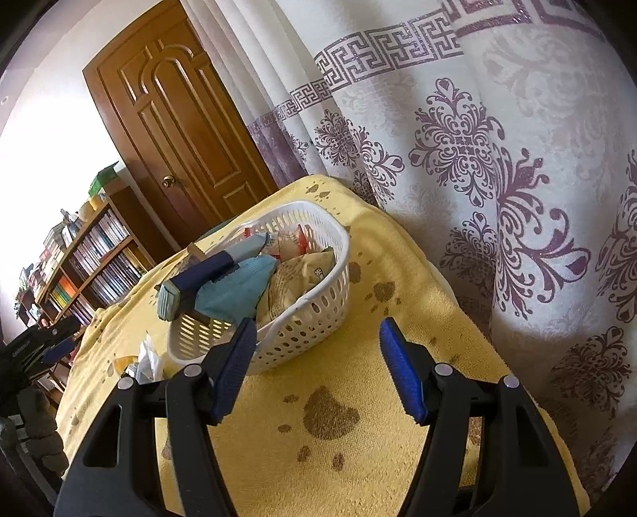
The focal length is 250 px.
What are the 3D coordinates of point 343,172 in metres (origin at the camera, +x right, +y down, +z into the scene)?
(0.062, -0.199, 0.524)

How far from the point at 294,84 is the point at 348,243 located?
0.436 m

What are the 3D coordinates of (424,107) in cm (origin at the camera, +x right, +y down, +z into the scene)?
(11.4, -15.9, 20.0)

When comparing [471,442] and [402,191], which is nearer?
[471,442]

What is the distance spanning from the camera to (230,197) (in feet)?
4.411

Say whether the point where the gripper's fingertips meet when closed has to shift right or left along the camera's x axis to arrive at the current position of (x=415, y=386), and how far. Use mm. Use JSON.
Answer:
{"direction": "right", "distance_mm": 32}

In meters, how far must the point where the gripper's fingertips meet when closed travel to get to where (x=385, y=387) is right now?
0.066

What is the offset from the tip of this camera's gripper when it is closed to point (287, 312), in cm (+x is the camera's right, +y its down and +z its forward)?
(-1.7, -0.8, 0.3)

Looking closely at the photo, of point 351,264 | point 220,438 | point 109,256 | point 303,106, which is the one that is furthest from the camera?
point 109,256

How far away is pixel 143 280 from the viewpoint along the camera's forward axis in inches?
20.16

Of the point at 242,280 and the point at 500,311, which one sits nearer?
the point at 500,311

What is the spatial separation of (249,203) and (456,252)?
4.171 feet

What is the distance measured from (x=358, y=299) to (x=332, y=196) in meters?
0.237

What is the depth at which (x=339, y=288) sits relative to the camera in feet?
0.514

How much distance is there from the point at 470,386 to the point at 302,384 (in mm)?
138

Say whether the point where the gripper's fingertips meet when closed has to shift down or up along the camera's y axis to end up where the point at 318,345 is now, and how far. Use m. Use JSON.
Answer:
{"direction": "down", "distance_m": 0.034}

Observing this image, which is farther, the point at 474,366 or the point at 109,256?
the point at 109,256

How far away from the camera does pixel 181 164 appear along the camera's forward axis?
1.178m

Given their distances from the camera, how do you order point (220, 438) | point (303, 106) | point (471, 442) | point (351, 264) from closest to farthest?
point (471, 442) < point (220, 438) < point (351, 264) < point (303, 106)

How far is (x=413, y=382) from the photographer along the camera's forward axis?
71 millimetres

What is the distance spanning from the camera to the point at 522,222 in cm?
7.9

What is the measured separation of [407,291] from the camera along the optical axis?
0.602ft

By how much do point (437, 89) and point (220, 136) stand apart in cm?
128.4

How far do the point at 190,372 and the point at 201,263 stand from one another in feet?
0.421

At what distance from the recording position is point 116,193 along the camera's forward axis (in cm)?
99.6

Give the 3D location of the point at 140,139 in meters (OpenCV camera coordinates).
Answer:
(-1.029, -0.713, 1.030)

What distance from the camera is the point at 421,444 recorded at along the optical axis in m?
0.099
